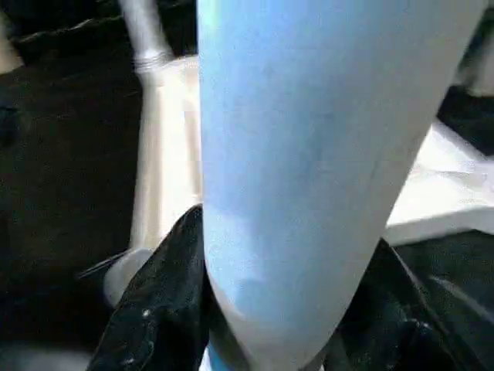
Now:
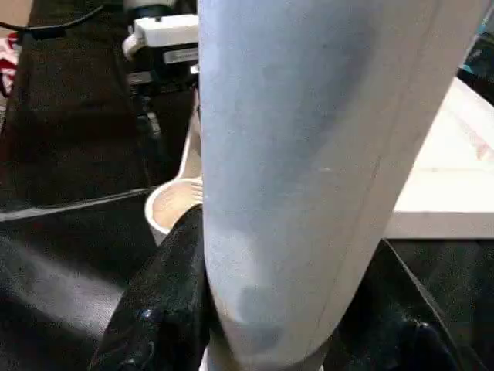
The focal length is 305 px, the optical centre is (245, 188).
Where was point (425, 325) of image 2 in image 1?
on the gripper
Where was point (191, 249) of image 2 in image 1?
on the gripper
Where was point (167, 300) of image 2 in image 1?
on the gripper
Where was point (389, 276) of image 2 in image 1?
on the gripper
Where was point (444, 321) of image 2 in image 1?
on the gripper
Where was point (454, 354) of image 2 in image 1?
on the gripper
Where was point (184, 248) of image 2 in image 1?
on the gripper
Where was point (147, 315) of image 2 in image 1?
on the gripper
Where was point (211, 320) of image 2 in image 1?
on the gripper
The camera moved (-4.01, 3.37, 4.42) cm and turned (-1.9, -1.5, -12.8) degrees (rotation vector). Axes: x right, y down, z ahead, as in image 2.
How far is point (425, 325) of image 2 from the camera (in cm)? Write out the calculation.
Match in image 1: it moves with the camera, so can't triangulate
Depth by eye: about 5.8 cm
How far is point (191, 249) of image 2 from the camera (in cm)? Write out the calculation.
Match in image 1: it moves with the camera, so can't triangulate
Depth by eye: about 7.3 cm
